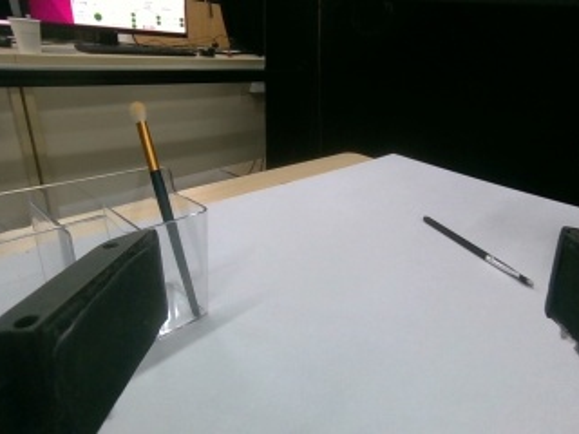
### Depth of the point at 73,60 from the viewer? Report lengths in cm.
128.7 cm

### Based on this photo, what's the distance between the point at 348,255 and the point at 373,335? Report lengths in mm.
115 mm

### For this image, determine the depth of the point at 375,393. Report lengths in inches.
9.5 in

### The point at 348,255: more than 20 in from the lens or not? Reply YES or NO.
NO

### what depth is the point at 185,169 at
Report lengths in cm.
182.0 cm

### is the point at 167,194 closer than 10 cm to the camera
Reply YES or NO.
NO

